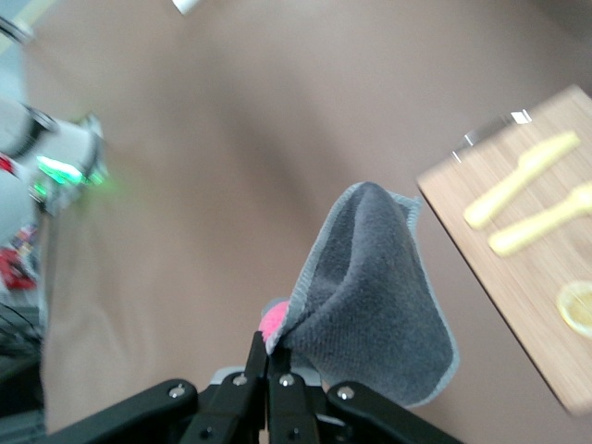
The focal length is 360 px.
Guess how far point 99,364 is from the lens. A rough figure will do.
714 millimetres.

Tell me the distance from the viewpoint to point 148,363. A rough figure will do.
664 millimetres.

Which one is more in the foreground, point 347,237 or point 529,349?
Point 347,237.

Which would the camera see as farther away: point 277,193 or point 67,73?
Point 67,73.

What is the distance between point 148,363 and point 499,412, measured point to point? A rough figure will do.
575 millimetres.

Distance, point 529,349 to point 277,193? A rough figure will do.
429 millimetres.

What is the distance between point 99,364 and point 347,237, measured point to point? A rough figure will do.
747 millimetres.

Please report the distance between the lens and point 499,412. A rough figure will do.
432 millimetres.

